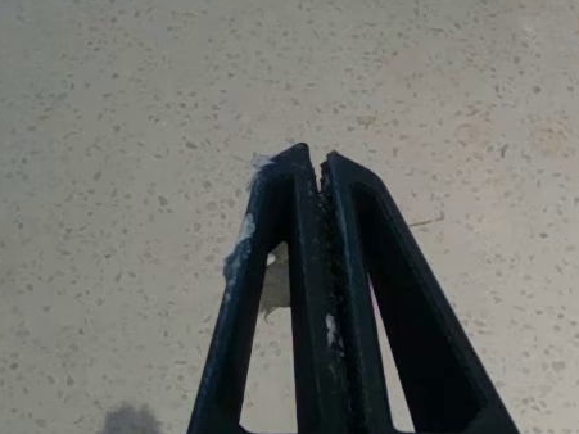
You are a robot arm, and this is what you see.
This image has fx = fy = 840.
please estimate depth for point (51, 138)
Give it in centimetres. Reply in plain English. By my estimate, point (51, 138) is 39.2 centimetres from the camera.
How far does the camera sit from point (297, 104)? Give it in centimetres. Reply in plain English. Measured from the camera, point (297, 104) is 40.8 centimetres away.
How far apart are point (562, 55) and point (375, 37) in real space, point to point? Give it in centimetres. Reply in plain English. As the crow flies, point (562, 55) to point (375, 37) is 9.4 centimetres.
Range to point (375, 37)? Give it in centimetres. Reply in plain English. In camera coordinates, point (375, 37) has a depth of 42.9 centimetres.
Work out how far point (428, 171) is from the camera's viewpoint. Give it in centimetres. Reply in plain English. Looking through the camera, point (428, 171) is about 39.2 centimetres away.
